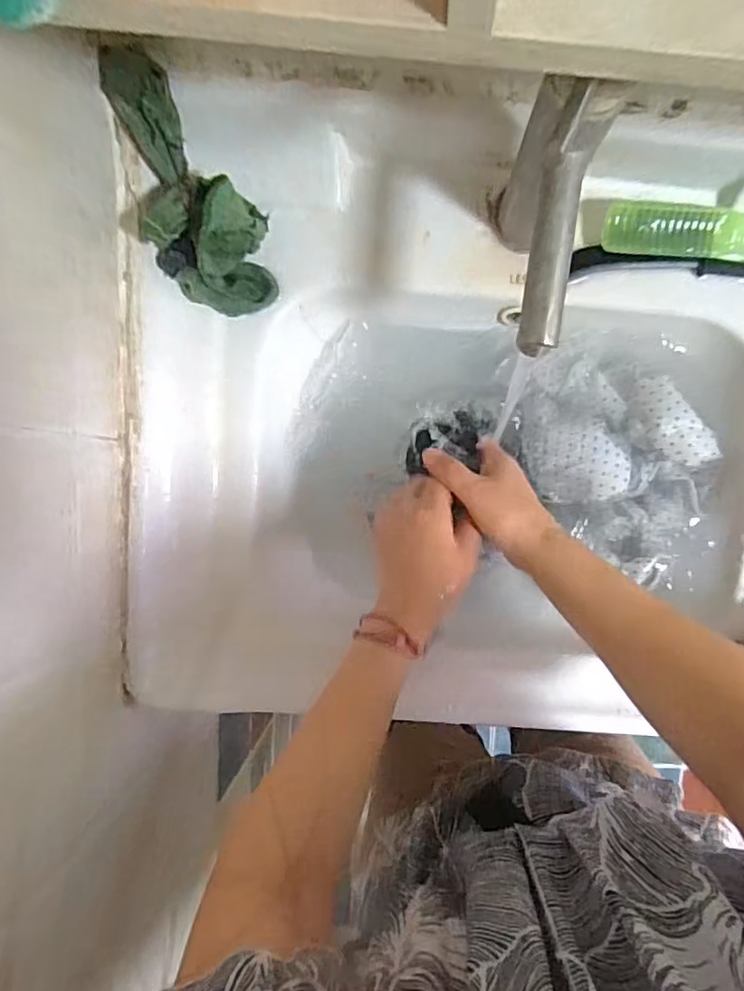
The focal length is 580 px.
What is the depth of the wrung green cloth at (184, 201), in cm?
41.9
